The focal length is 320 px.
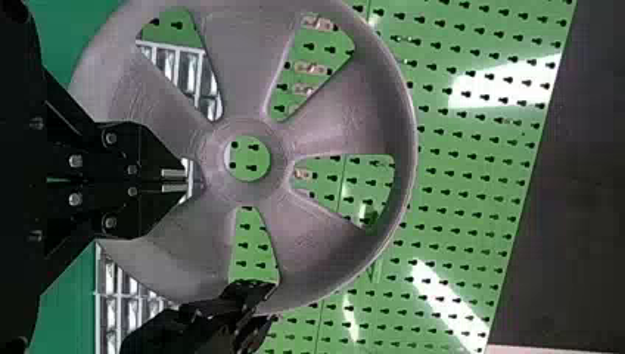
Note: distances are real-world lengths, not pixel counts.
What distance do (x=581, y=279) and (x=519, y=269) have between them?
21.3 centimetres

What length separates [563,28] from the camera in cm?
76.6

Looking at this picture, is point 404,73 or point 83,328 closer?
point 83,328

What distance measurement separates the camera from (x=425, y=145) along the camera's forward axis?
0.80 meters

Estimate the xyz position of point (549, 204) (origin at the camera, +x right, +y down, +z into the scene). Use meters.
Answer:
(0.691, 0.073, 0.919)

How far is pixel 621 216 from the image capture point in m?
0.94

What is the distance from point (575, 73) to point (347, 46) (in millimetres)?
632

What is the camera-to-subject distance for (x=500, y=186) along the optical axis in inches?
32.58

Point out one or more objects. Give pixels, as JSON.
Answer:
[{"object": "wheel", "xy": [325, 133]}]

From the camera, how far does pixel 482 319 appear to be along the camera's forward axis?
35.22 inches

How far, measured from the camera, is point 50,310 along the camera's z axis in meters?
0.52

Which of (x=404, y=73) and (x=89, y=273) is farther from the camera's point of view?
(x=404, y=73)

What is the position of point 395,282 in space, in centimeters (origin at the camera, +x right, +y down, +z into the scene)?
(22.6, 27.8, 85.5)

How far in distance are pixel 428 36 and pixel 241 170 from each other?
549 mm

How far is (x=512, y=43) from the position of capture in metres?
0.76

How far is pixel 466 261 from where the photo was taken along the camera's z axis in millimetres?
858

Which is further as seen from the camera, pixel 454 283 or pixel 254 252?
pixel 454 283

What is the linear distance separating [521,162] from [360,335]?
62.9cm
